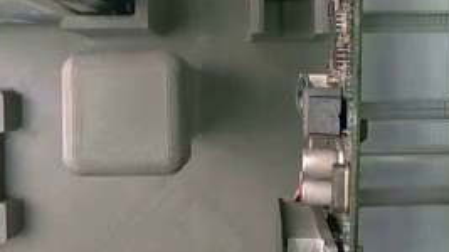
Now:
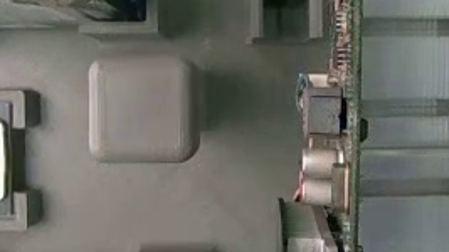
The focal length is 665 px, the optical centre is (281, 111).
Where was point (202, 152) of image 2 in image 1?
[196, 158]
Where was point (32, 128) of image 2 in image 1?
[13, 132]
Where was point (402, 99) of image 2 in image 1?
[414, 101]
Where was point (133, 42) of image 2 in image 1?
[121, 39]
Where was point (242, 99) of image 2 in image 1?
[241, 101]
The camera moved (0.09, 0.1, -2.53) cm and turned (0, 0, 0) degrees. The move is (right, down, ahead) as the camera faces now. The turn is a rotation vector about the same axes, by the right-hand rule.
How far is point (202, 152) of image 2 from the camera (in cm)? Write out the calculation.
In image 1: (196, 158)
Lens distortion: small
Without the rotation = (196, 158) rotated by (0, 0, 0) degrees = (196, 158)
Parallax in x = 196 - 202 = -6 px, too small to triangulate
Depth ≈ 32.1 cm
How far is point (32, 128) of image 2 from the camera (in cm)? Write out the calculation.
In image 1: (13, 132)
Lens distortion: small
Without the rotation = (13, 132) rotated by (0, 0, 0) degrees = (13, 132)
Parallax in x = 13 - 32 = -19 px
Pixels from centre = 13 - 281 = -268 px
Depth = (focal length × move right - pixels from centre × move ahead) / parallax = (665 × 0.09 - (-268) × (-2.53)) / (-19) = (59.85 - 678.04) / (-19) = -618.19 / (-19) = 32.5 cm
